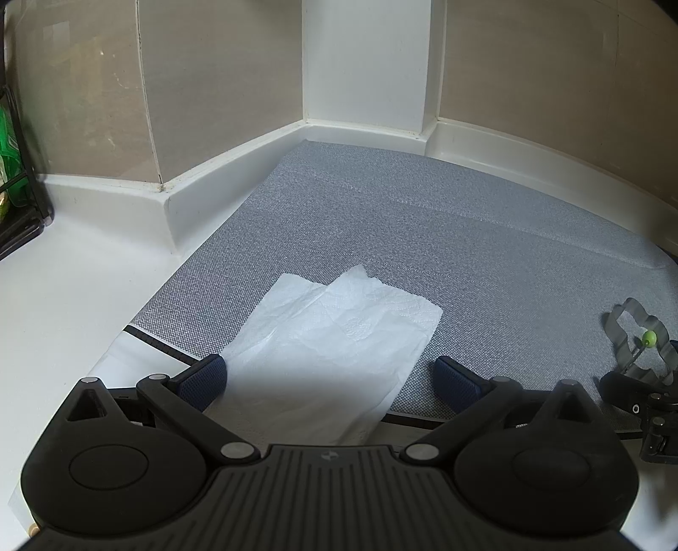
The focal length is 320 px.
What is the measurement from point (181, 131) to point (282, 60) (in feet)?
0.52

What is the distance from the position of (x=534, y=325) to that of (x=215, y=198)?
0.863ft

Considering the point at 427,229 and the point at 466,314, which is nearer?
the point at 466,314

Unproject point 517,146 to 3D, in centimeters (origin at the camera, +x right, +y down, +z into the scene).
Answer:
(27.7, -20.5, 38.5)

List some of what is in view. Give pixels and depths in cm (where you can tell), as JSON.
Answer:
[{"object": "grey mat", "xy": [422, 236], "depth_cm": 24.2}, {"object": "white crumpled paper napkin", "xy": [334, 338], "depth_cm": 16.5}, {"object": "black rack", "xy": [17, 204]}]

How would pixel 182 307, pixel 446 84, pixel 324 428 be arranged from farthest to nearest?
pixel 446 84 > pixel 182 307 > pixel 324 428

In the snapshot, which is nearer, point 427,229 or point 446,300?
point 446,300

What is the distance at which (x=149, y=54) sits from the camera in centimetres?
14.6

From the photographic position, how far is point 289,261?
8.44 inches

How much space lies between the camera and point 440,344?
0.17 metres

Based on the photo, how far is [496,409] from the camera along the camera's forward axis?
7.4 cm

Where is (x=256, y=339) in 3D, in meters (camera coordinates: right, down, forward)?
(-0.041, 0.030, 0.162)

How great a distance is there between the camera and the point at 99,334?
0.17 m

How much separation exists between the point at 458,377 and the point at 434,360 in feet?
0.14

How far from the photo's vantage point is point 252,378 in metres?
0.14

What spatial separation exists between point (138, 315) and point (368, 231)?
0.18 m

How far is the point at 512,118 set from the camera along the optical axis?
371 millimetres

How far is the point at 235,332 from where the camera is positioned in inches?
6.50
